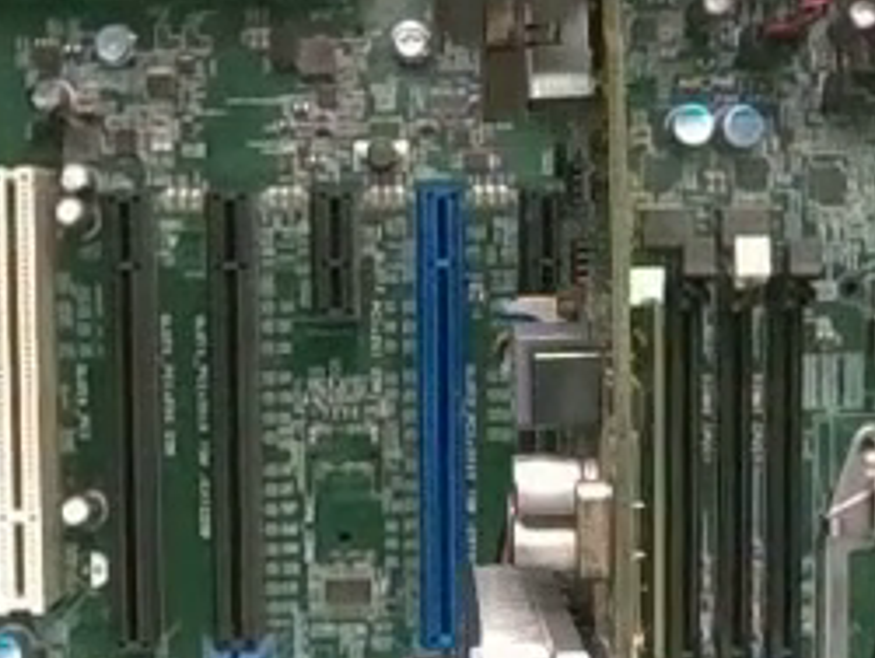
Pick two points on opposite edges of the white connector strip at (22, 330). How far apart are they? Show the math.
Physical size ~ 8.6 cm
Edges: (20, 166), (26, 614)
Size in pixels = sqrt((26 - 20)**2 + (614 - 166)**2) = 448 px
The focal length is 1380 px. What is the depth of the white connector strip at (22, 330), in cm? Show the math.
Depth = focal length * physical size / size in pixels = 1380 * 8.6 / 448 = 26.5 cm
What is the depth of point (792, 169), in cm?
27.8
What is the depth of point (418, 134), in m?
0.276
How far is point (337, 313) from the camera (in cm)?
26.9
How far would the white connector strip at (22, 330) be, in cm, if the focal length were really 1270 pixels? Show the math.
Depth = focal length * physical size / size in pixels = 1270 * 8.6 / 448 = 24.4 cm
